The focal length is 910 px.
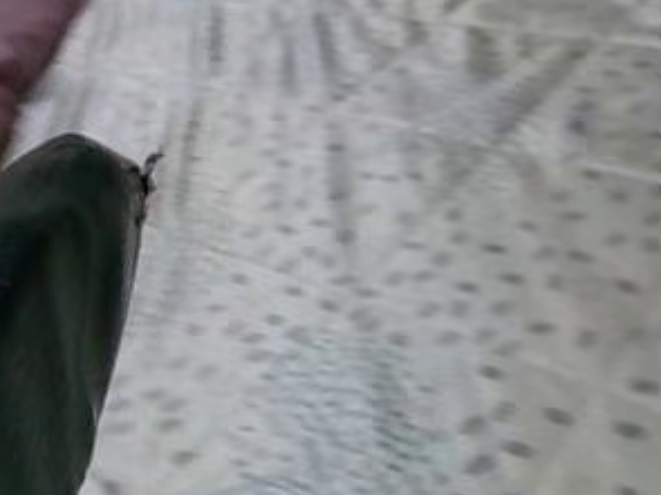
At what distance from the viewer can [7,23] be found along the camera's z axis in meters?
0.578

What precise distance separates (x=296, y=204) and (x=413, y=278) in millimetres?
76

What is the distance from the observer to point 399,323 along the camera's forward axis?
320 mm

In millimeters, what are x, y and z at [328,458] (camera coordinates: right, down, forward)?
(0, 63, 283)

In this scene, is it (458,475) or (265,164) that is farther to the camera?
(265,164)

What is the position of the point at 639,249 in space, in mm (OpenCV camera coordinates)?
(109, 1, 317)

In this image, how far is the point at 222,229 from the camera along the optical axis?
38.9 centimetres

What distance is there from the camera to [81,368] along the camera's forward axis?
8.7cm

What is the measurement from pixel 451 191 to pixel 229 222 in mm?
95

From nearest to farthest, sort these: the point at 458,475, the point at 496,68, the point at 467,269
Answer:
1. the point at 458,475
2. the point at 467,269
3. the point at 496,68

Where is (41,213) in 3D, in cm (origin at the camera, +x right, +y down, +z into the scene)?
(-2.4, -0.3, 7.7)

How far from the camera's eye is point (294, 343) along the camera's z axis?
0.324m

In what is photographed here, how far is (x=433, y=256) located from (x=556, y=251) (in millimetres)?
46

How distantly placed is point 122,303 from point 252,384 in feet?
0.717

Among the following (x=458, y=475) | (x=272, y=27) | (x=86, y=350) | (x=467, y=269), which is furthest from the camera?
(x=272, y=27)

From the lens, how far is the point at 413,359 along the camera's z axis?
1.002 ft

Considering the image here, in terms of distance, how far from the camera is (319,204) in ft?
1.266

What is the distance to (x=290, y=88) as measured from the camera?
474 millimetres

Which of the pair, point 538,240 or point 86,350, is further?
point 538,240

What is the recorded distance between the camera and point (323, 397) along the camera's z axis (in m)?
0.301

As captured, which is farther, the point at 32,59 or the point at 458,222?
the point at 32,59

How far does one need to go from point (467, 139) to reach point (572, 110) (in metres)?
0.048

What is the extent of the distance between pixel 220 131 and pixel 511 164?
0.509ft
